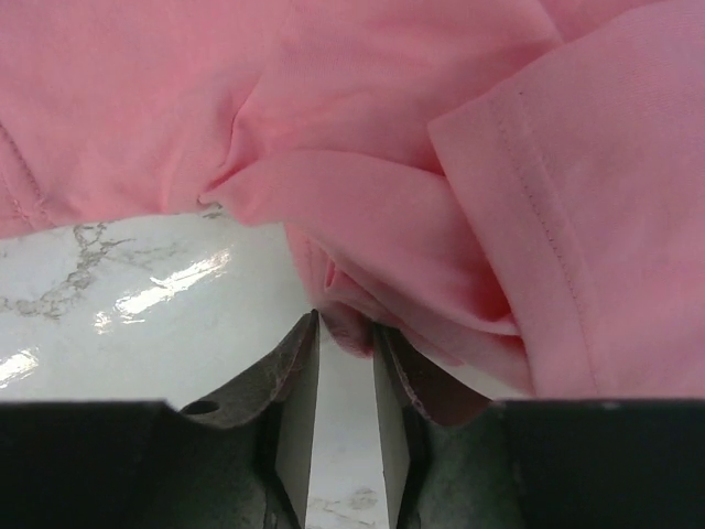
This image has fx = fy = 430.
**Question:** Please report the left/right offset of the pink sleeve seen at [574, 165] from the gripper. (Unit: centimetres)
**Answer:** right: 5.6

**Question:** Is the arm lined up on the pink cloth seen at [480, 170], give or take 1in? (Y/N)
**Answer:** N

